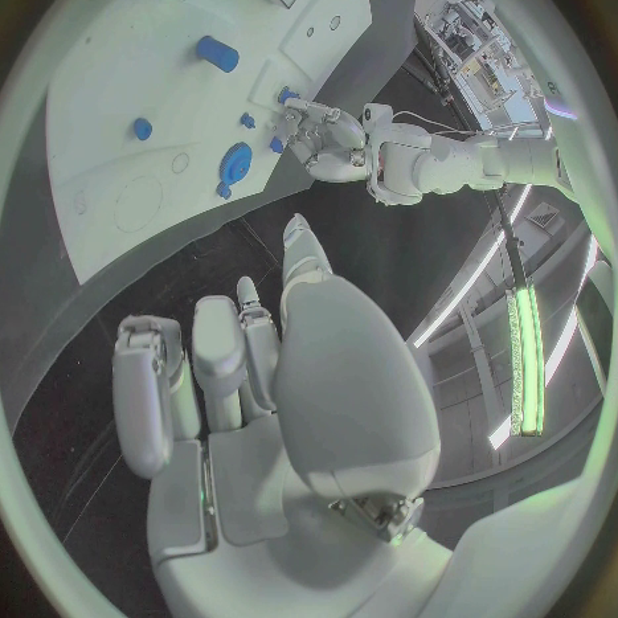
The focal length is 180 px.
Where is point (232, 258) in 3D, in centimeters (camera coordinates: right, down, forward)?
(-33.1, -17.5, 71.8)

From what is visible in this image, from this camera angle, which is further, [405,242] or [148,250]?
[405,242]

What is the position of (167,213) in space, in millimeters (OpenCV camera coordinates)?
(-191, -104, 181)

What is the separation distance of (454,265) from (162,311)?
173.0 centimetres

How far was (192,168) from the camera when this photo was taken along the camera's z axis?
17.1 cm

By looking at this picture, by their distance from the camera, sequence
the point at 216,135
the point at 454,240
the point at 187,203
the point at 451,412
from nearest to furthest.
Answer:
the point at 216,135, the point at 187,203, the point at 454,240, the point at 451,412

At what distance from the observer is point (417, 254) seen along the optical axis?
102.6 cm

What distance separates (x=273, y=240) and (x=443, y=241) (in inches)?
43.30

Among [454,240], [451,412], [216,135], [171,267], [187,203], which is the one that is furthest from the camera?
[451,412]

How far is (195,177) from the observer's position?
187mm

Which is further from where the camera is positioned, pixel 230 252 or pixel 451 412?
pixel 451 412

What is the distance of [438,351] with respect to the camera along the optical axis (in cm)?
252.2

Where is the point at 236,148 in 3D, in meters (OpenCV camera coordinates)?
(-0.104, -0.187, 0.206)

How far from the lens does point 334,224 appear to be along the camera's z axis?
3.246ft

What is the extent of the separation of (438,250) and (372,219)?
0.514 meters

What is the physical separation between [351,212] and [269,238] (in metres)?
0.491

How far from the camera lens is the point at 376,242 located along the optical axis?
3.341 ft

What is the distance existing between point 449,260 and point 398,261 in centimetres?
41.6

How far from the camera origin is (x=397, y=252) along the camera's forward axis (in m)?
1.031

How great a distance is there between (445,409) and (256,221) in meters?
3.321

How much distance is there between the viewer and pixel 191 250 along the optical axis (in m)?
0.623

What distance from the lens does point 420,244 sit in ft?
3.284

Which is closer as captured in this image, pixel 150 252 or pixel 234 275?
pixel 150 252
